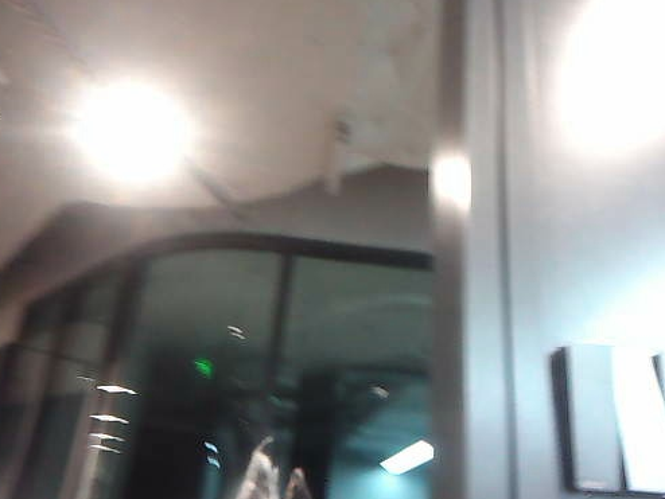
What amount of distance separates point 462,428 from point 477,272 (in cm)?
9.9

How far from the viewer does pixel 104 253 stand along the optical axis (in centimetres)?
249.4

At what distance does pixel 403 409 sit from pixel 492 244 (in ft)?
7.95

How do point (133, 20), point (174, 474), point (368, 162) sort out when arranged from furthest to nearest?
1. point (174, 474)
2. point (368, 162)
3. point (133, 20)

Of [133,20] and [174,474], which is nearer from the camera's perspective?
[133,20]

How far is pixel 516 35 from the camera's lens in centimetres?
50.7

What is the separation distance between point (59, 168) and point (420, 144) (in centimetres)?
124.6

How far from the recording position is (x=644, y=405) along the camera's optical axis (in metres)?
0.36

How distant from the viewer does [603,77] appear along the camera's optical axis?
0.50 m

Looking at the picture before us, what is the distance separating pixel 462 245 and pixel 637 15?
1.014 ft

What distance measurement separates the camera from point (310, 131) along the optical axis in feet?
6.37

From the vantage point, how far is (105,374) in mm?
2696

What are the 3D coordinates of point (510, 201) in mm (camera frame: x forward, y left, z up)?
(421, -123, 33)

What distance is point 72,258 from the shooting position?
8.446ft

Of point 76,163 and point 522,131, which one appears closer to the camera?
point 522,131

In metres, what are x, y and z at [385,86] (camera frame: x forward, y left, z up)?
(1.765, -0.154, 0.470)

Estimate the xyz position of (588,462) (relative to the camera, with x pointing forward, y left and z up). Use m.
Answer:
(0.342, -0.143, -0.119)

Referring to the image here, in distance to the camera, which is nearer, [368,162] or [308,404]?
[368,162]

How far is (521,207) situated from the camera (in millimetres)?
420

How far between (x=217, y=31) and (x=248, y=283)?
4.271ft

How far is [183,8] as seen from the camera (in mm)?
1536

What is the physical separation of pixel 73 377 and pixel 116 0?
1821 millimetres

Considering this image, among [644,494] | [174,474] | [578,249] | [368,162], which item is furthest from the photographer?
[174,474]
